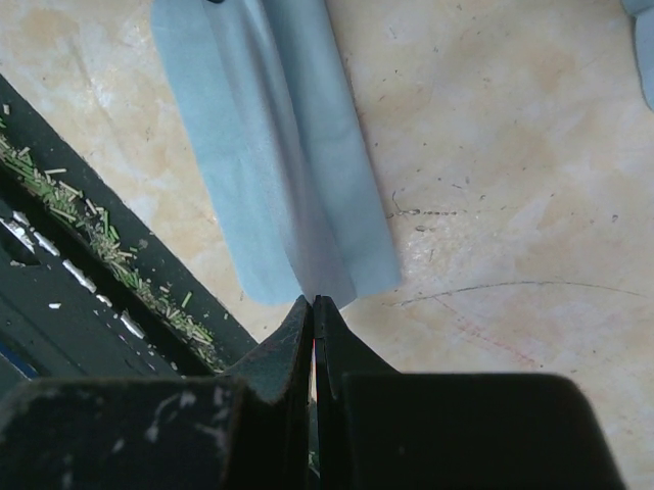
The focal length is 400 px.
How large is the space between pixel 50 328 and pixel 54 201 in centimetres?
6.3

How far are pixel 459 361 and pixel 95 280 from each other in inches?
7.01

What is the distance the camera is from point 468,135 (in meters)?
0.16

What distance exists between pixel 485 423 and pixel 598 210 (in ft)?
0.54

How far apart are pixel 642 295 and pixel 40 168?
28.3 cm

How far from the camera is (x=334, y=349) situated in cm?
9.3

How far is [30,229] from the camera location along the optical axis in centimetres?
18.4

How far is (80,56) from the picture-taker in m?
0.16

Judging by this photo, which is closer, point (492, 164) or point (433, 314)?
point (492, 164)

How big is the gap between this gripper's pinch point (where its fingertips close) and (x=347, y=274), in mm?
29

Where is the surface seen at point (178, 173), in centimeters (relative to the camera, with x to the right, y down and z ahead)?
(-6.4, -3.3, 17.2)

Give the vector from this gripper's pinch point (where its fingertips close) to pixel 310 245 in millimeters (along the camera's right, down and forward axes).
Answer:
(-3, -21, 10)

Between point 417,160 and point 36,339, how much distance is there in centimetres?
20.4

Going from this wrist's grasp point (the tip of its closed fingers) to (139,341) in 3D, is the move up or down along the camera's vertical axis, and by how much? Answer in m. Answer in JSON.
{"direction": "down", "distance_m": 0.026}

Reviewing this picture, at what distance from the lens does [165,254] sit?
20.2 centimetres

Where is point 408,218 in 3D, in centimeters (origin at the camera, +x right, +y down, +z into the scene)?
(3.4, -1.2, 16.9)

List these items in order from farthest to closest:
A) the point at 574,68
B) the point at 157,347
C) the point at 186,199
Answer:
the point at 157,347, the point at 186,199, the point at 574,68

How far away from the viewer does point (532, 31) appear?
0.476 feet

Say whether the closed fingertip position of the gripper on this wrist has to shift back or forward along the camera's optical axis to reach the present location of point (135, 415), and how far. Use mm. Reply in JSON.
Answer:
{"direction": "back", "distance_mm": 117}

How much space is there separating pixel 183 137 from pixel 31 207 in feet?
0.29

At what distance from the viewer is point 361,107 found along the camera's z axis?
158 mm

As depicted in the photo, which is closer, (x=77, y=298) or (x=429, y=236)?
(x=429, y=236)

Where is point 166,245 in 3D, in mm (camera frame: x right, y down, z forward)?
(-73, -1, 182)

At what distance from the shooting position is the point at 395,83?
0.506 feet

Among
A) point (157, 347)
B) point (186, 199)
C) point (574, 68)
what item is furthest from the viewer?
point (157, 347)

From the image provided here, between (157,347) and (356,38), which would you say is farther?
(157,347)

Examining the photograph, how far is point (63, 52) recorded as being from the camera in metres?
0.16
